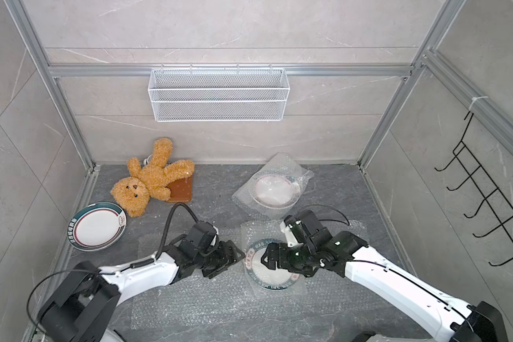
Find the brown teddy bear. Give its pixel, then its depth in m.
(133, 195), 1.019 m
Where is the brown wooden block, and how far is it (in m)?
(181, 188), 1.107 m
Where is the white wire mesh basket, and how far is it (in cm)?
(249, 99), 89.6 cm
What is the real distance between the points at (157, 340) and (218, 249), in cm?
30.7
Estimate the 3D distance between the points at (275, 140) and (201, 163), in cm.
33.0
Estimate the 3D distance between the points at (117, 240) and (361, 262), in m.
0.745
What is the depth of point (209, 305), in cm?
85.2
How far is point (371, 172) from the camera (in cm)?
125.5
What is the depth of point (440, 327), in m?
0.427
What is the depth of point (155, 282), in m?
0.578
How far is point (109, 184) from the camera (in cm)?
115.4
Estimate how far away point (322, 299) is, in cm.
86.4
